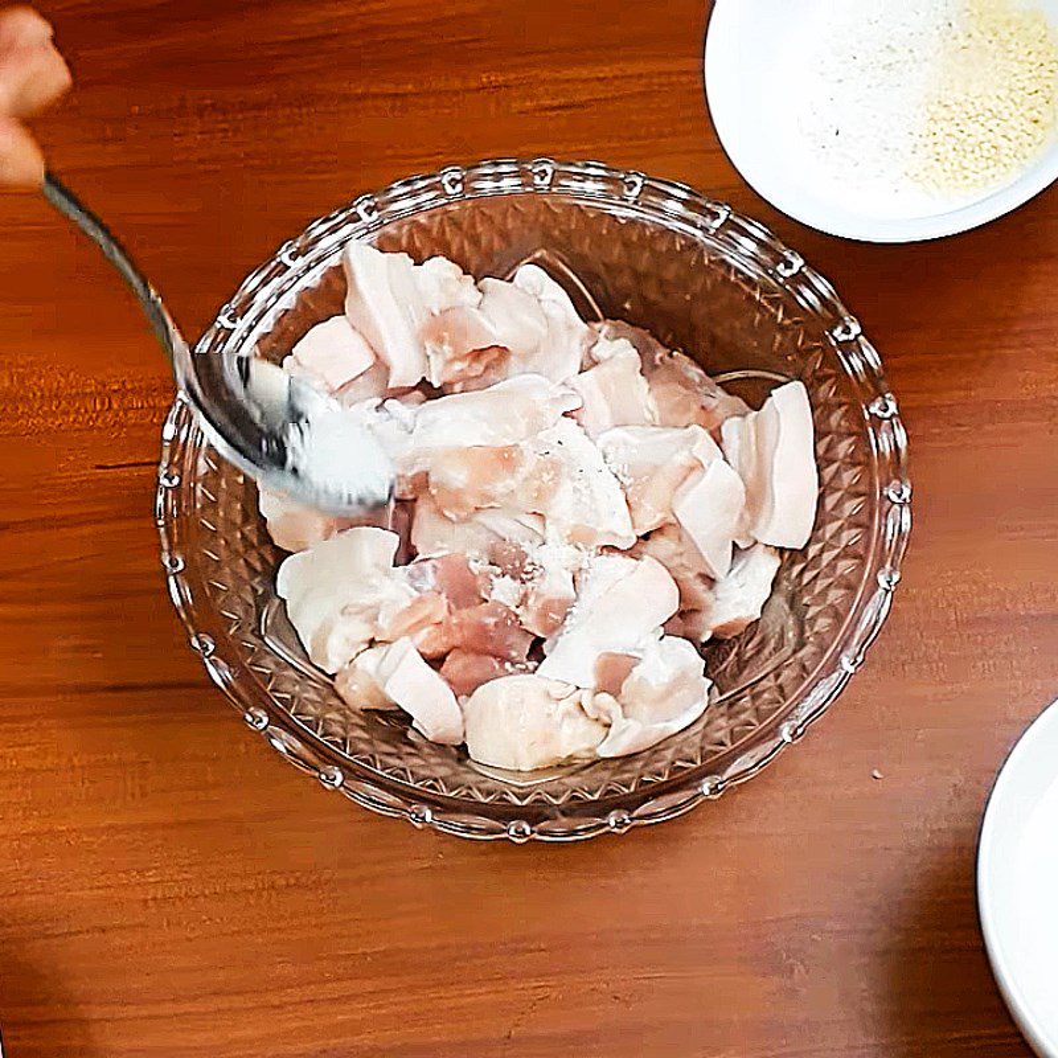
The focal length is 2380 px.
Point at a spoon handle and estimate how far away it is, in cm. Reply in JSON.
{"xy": [124, 270], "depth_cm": 60.6}
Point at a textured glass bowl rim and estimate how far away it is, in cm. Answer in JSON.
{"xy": [657, 210], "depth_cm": 68.2}
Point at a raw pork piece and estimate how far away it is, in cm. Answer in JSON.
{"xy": [489, 417], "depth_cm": 65.4}
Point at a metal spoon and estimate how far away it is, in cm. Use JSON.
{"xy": [247, 397], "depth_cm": 64.5}
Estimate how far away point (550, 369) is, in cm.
67.2
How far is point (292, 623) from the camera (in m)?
0.659
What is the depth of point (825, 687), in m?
0.639
